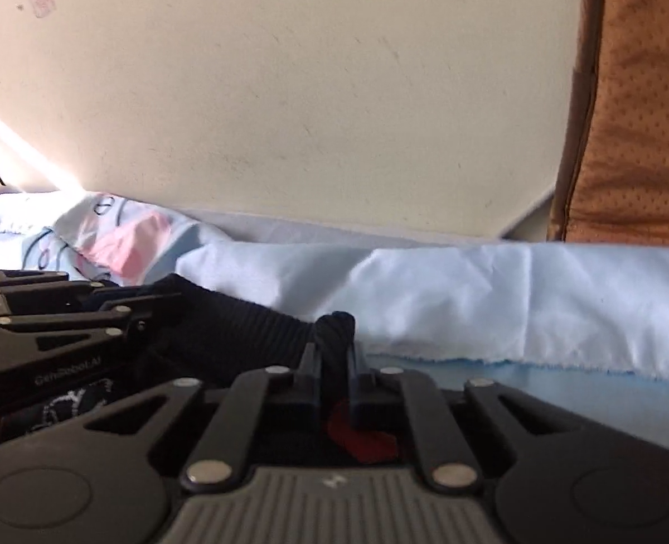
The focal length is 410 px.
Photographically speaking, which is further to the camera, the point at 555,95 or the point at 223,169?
the point at 223,169

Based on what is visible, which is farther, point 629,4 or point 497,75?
point 497,75

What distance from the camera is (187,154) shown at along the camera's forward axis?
28.1 cm

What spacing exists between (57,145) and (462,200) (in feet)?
1.232

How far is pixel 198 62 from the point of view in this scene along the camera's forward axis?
0.219 meters

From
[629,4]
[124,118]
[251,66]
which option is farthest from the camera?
[124,118]

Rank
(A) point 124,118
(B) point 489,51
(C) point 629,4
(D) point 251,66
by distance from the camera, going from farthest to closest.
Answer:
(A) point 124,118, (D) point 251,66, (B) point 489,51, (C) point 629,4

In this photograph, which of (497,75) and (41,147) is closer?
(497,75)

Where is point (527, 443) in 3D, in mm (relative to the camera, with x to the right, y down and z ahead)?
(33, 30, 62)

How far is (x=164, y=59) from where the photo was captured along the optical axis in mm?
224

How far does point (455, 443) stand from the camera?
0.065m

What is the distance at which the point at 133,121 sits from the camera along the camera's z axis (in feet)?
0.902

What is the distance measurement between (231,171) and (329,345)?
7.53 inches

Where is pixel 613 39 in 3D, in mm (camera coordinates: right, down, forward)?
(116, -95, 122)

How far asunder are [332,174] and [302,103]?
49mm

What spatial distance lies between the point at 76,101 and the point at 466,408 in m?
0.358

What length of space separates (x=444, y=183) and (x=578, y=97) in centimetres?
9.3

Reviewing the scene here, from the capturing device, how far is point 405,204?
0.248 meters

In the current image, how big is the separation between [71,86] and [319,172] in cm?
22.8

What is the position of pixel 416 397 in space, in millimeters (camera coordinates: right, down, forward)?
(17, 26, 83)

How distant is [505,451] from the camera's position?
2.51 inches

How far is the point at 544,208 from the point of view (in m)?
0.214

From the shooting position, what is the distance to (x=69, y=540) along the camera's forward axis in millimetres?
38
